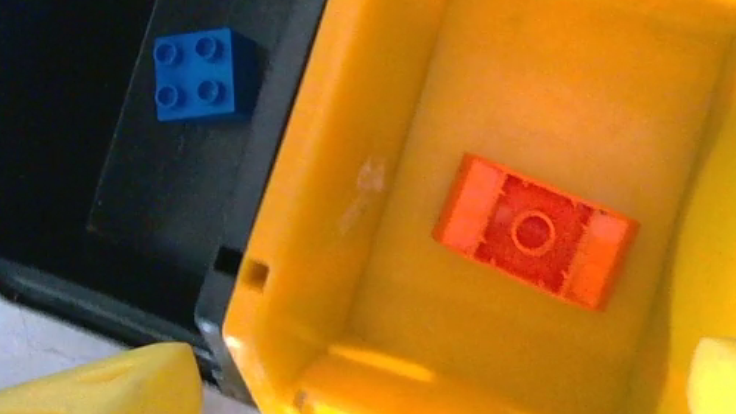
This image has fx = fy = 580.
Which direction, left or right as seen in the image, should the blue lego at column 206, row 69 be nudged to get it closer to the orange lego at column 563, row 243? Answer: right
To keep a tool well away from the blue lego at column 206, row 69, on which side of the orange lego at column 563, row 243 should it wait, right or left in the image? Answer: right
